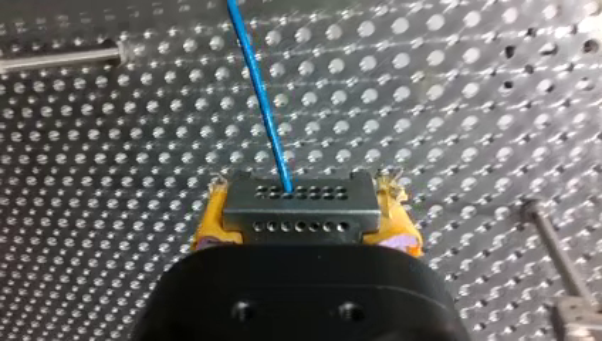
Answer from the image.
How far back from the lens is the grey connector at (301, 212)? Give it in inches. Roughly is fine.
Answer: 5 in
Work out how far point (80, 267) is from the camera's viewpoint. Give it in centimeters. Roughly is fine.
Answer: 40 cm
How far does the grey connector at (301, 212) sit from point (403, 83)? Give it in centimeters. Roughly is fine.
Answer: 18 cm
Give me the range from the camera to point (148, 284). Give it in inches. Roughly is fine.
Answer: 15 in
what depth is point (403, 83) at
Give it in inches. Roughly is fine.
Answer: 10 in
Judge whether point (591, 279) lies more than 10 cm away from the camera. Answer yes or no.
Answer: Yes
